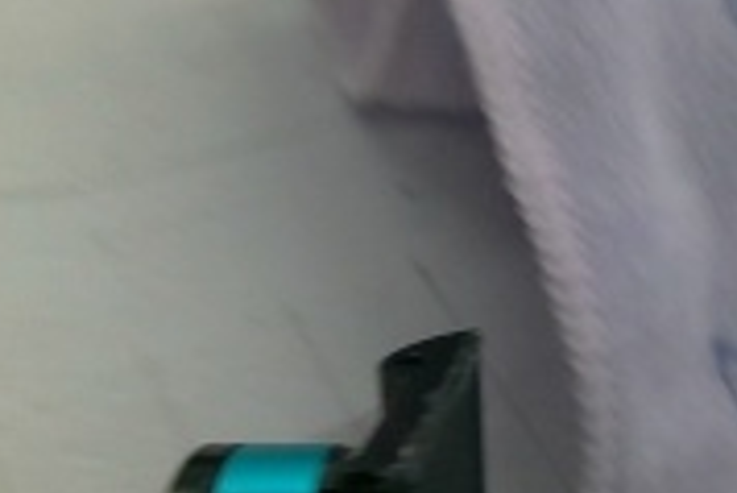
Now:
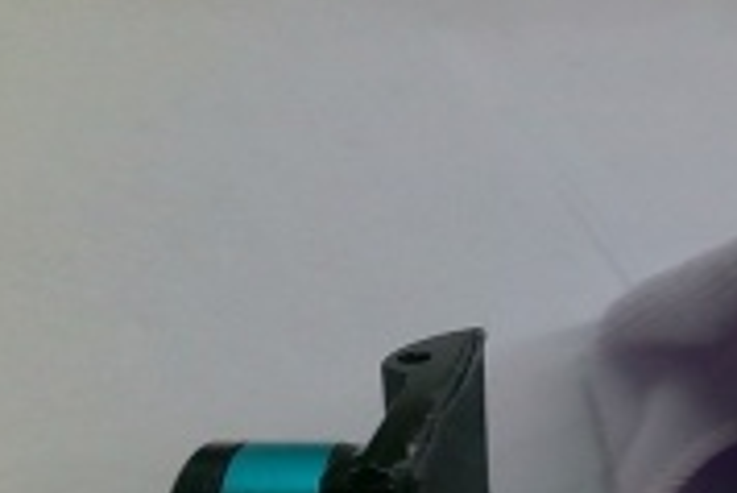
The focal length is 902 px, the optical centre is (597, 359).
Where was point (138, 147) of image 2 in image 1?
out of view
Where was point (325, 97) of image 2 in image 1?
out of view
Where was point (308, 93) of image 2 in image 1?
out of view
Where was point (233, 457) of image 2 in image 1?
on the gripper
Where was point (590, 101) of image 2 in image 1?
out of view
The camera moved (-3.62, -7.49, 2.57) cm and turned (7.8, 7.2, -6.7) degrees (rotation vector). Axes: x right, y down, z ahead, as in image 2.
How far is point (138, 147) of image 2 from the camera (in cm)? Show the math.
Same point in image 1: out of view, so can't triangulate
Estimated depth ~ 16.3 cm
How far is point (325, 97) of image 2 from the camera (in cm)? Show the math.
Same point in image 1: out of view, so can't triangulate
Estimated depth ~ 19.3 cm
